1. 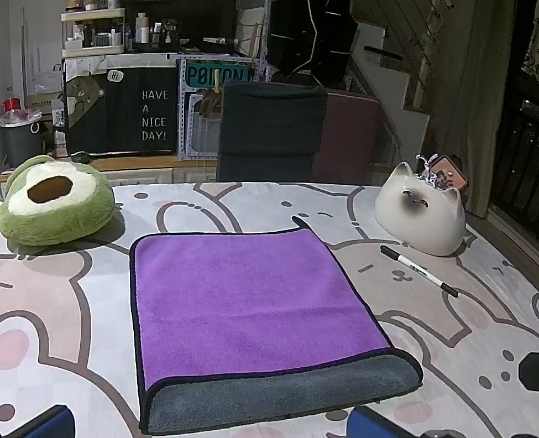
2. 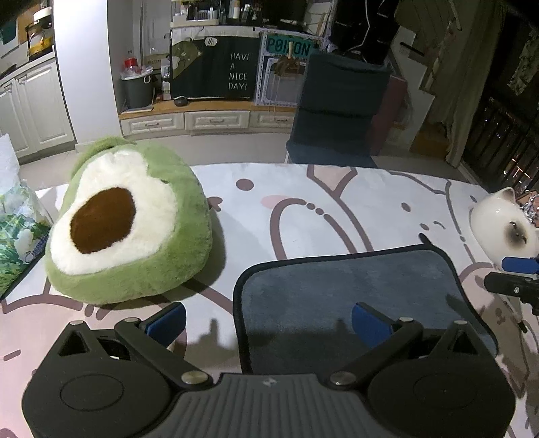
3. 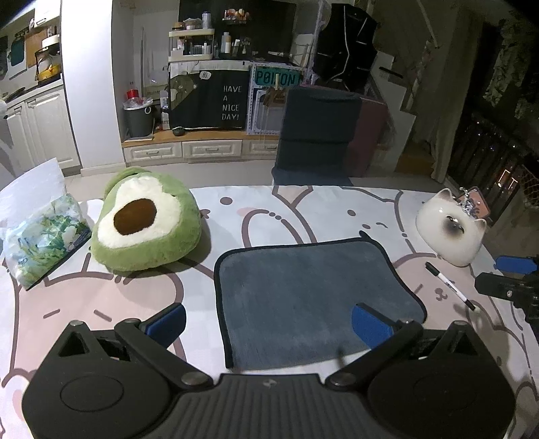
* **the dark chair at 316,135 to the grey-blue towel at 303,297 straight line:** 0.96 m
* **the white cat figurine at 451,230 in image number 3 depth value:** 0.42 m
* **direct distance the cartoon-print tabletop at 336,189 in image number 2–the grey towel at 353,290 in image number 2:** 0.17 m
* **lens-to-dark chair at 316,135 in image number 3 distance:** 1.08 m
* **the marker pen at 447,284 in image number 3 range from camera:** 0.40 m
